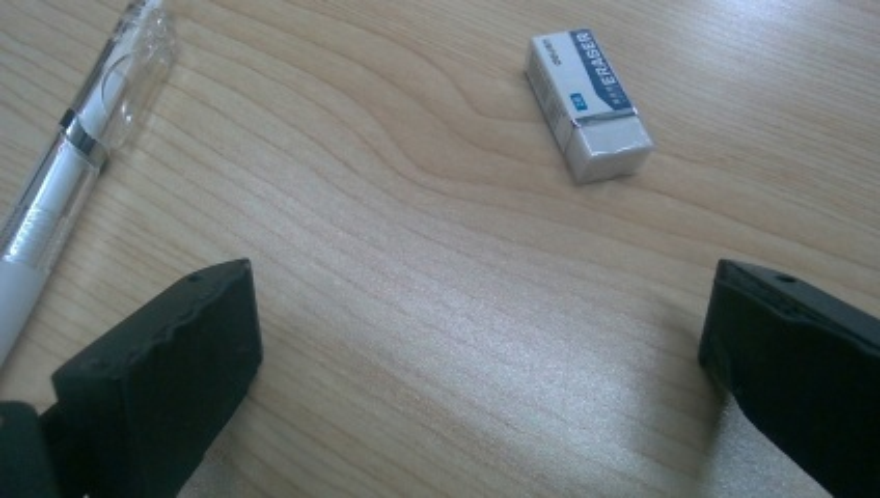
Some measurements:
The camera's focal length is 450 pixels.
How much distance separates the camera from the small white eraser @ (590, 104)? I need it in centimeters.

11.3 cm

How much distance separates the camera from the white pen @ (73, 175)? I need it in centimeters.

10.9 cm

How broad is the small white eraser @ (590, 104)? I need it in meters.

0.020 m

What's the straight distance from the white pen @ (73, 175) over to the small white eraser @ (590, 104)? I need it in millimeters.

129 mm

